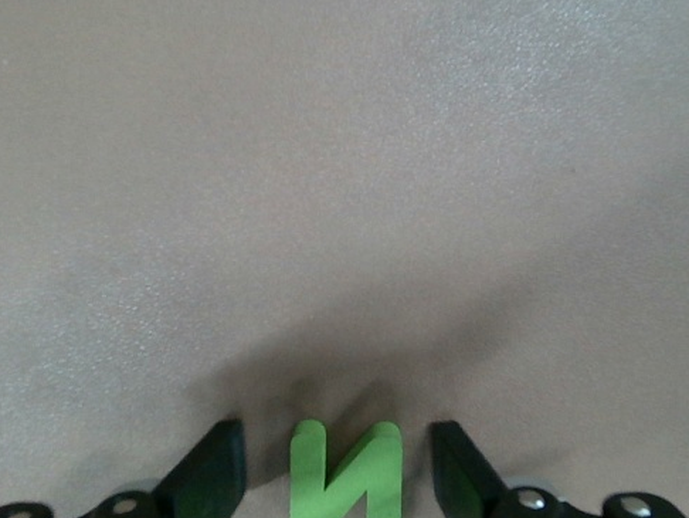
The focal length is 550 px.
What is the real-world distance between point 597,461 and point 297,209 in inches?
4.20

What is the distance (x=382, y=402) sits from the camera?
15.1cm

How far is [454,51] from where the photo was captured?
139 mm

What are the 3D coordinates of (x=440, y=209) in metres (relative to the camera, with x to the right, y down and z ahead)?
(0.025, -0.013, 0.144)

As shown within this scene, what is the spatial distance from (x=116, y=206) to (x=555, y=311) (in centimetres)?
12.1

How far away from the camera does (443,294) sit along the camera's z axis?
0.479ft

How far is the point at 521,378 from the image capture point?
0.481 feet

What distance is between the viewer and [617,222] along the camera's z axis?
140 mm

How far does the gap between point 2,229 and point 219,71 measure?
0.07 m

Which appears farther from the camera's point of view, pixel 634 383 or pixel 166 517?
pixel 634 383

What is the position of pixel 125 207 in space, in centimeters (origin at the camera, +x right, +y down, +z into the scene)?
(-5.9, -1.4, 15.0)

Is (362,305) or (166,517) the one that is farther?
(362,305)

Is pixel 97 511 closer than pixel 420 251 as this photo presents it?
Yes

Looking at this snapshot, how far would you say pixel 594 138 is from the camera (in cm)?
13.8

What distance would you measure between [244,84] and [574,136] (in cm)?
8.8

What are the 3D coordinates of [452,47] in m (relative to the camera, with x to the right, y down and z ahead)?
(0.028, -0.055, 0.139)

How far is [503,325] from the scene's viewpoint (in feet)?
0.48

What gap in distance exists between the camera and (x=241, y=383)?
15.3cm

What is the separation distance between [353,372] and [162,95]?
0.295ft

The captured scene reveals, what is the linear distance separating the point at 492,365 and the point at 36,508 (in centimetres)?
10.8

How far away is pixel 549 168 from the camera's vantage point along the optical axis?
0.14m
